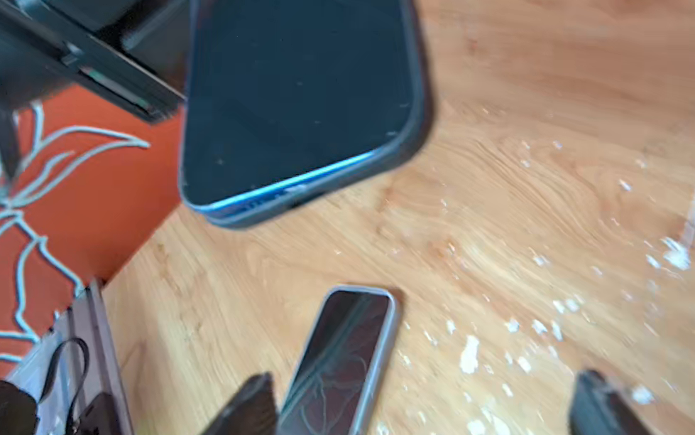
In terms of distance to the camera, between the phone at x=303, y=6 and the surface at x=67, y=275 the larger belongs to the surface at x=67, y=275.
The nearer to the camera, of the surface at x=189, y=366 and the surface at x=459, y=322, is the surface at x=459, y=322.
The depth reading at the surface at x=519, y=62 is 425 mm.
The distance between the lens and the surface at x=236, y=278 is 526 mm.
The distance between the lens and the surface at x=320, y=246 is 471 mm.
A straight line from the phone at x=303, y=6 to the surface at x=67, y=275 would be 688 mm long.
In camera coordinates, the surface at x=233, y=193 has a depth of 126 mm.
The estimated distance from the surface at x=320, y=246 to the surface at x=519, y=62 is 251 mm.
